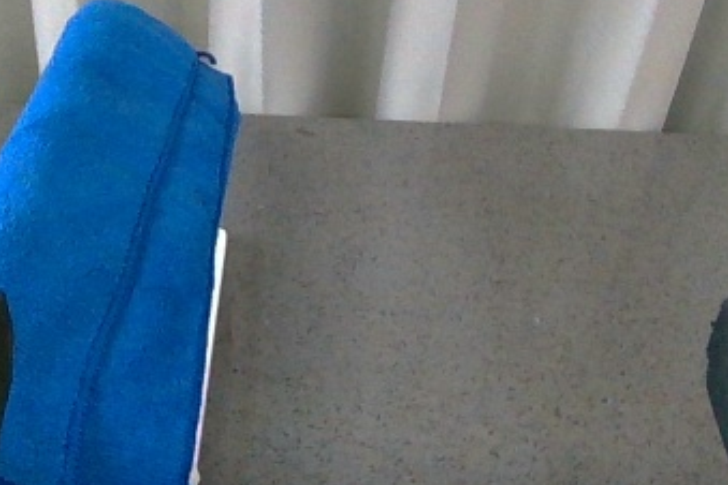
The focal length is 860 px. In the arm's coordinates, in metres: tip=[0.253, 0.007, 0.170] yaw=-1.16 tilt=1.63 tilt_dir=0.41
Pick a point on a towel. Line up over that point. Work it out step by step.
Towel: pixel (91, 267)
Spot straight below the gripper: below the picture
Gap right in the picture ≈ -0.075 m
Gap up in the picture ≈ 0.191 m
Picture right, in the arm's axes = (cos(yaw), sin(yaw)) = (cos(-1.16), sin(-1.16)) = (0.399, -0.917)
Picture up, in the arm's axes = (-sin(yaw), cos(yaw)) = (0.917, 0.399)
Move = gap right × picture right + gap up × picture up = -0.075 × (0.399, -0.917) + 0.191 × (0.917, 0.399) = (0.145, 0.145) m
Target = tip + move = (0.253, 0.007) + (0.145, 0.145) = (0.398, 0.152) m
Length of the move = √(0.145² + 0.145²) = 0.205 m
Lined up before the move (within 0.02 m)? 0.205 ≥ 0.02, so no
